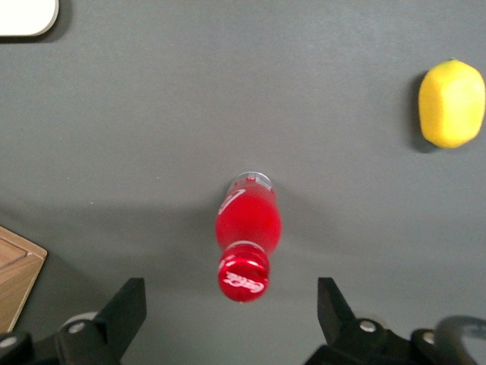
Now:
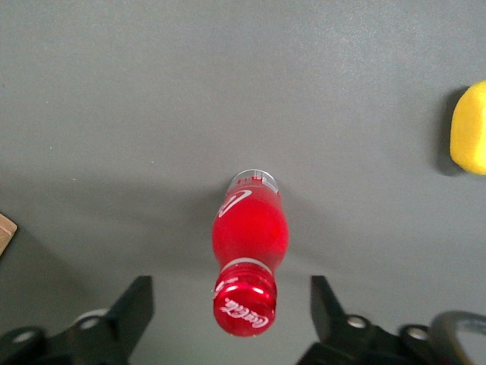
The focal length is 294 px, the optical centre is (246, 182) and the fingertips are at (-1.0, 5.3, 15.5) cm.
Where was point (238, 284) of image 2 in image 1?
[236, 260]
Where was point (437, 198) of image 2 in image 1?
[418, 175]
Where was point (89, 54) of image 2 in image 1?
[91, 91]
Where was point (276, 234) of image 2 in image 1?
[269, 222]
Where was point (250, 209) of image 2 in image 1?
[244, 203]
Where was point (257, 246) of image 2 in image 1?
[251, 232]
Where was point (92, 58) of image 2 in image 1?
[94, 94]
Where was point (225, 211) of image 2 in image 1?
[224, 208]
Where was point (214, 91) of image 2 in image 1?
[204, 108]
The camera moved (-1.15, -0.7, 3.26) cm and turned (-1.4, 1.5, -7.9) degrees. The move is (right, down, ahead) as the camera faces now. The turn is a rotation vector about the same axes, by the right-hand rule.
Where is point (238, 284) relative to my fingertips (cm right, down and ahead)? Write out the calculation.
Same point in image 1: (236, 260)
Lens distortion: small
Corrected for the turn = (236, 260) rotated by (1.4, -1.5, 7.9) degrees = (218, 250)
Parallax in y = 250 - 284 = -34 px
Pixels from centre = 250 - 182 = 68 px
Depth = (focal length · move down - pixels from centre · move ahead) / parallax = (294 · (-0.7) - 68 · 3.26) / (-34) = (-205.8 - 221.68) / (-34) = -427.48 / (-34) = 12.6 cm
Right of the camera = (x - centre x) · depth / focal length = (238 - 246) · 12.6 / 294 = -0.3 cm
Down from the camera = (y - centre y) · depth / focal length = (284 - 182) · 12.6 / 294 = 4.4 cm
Offset = (right, down, depth) - fingertips = (-0.3, 4.4, 12.6) - (-1.0, 5.3, 15.5) = (0.7, -0.9, -2.9) cm
Would closing now pinch that exact spot? maybe
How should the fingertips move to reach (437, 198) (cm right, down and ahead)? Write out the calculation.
Same point in image 1: (418, 175)
Lens distortion: small
Corrected for the turn = (418, 175) rotated by (1.4, -1.5, 7.9) degrees = (408, 191)
Parallax in x = 408 - 437 = -29 px
Pixels from centre = 408 - 246 = 162 px
Depth = (focal length · move right - pixels from centre · move ahead) / parallax = (294 · (-1.15) - 162 · 3.26) / (-29) = (-338.1 - 528.12) / (-29) = -866.22 / (-29) = 29.9 cm
Right of the camera ≈ 19.7 cm
Down from the camera ≈ 1.7 cm
Offset = (right, down, depth) - fingertips = (19.7, 1.7, 29.9) - (-1.0, 5.3, 15.5) = (20.7, -3.6, 14.4) cm
Would closing now pinch that exact spot? no
